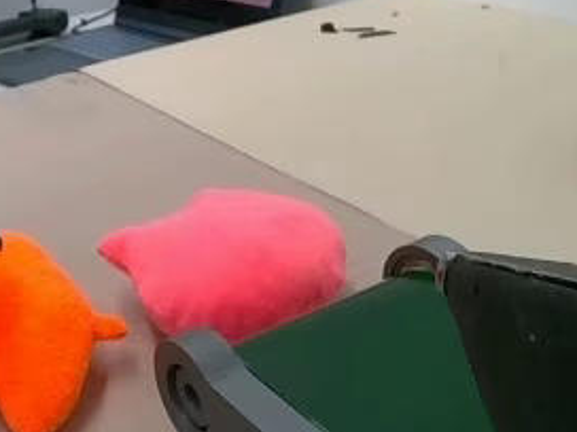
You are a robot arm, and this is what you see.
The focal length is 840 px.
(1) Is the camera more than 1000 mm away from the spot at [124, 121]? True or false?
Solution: False.
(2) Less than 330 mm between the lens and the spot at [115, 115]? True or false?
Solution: False.
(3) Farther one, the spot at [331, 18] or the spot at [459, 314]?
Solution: spot at [331, 18]
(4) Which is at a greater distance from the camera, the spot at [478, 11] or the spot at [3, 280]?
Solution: spot at [478, 11]
